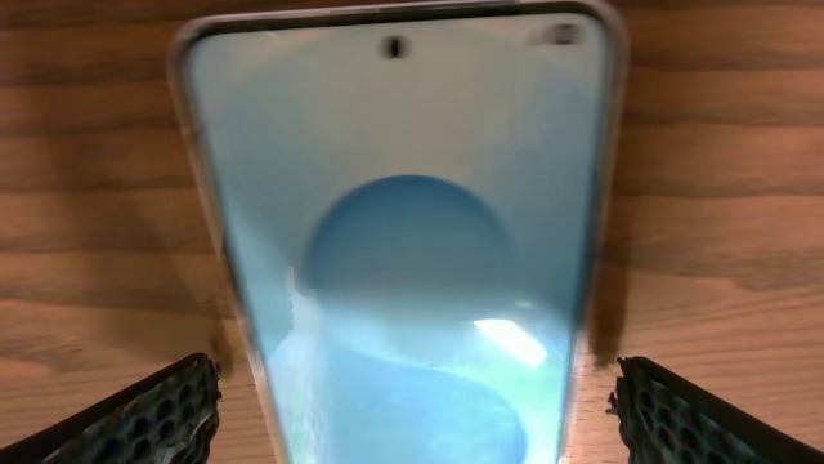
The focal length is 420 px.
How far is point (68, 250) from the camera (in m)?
0.086
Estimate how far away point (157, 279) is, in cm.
8.9
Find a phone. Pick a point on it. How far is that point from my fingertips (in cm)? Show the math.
Where the fingertips would meet: pixel (411, 381), depth: about 9.5 cm
Phone: pixel (399, 126), depth: about 7.6 cm
Forward = object depth - fingertip depth = 7.6 - 9.5 = -1.9 cm
Right of the fingertips: about -0.2 cm
Down from the fingertips: about -5.3 cm
Total distance = sqrt(forward^2 + right^2 + down^2) = sqrt((-1.9)^2 + (-0.2)^2 + (-5.3)^2) = 5.6 cm
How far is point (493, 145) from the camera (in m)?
0.078
